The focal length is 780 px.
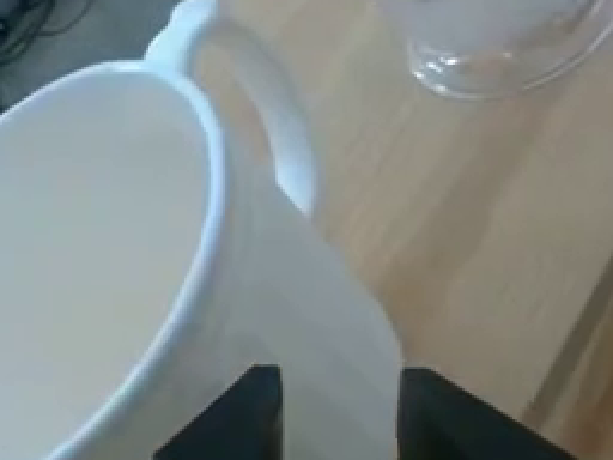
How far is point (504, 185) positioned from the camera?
0.208 meters

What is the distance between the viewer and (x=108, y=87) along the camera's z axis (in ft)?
0.488

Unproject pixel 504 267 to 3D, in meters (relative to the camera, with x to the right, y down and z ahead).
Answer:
(0.049, 0.009, 0.194)

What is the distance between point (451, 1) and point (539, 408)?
0.399ft

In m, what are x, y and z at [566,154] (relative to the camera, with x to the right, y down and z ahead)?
(0.067, -0.019, 0.205)

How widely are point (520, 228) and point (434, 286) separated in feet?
0.085

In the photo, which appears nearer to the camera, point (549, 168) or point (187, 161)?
point (187, 161)

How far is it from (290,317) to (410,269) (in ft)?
0.239

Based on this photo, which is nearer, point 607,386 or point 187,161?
point 187,161

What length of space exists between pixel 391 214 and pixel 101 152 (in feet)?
0.299

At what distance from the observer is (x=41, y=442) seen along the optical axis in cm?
15.4

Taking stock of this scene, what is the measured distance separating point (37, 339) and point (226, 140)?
0.068 m

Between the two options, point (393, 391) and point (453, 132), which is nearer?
point (393, 391)

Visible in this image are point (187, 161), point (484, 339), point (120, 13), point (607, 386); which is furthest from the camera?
point (120, 13)

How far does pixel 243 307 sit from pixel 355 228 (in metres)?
0.099

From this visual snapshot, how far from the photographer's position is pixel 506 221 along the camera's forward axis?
201 mm

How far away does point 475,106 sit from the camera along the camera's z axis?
227 mm

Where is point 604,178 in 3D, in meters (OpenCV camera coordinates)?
(0.073, -0.013, 0.196)

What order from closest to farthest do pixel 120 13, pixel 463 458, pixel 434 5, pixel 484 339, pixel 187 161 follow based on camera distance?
pixel 463 458 → pixel 187 161 → pixel 484 339 → pixel 434 5 → pixel 120 13

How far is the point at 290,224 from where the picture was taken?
144mm

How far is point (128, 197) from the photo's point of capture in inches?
6.34

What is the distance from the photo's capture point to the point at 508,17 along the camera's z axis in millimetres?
228

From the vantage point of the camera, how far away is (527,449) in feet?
0.257
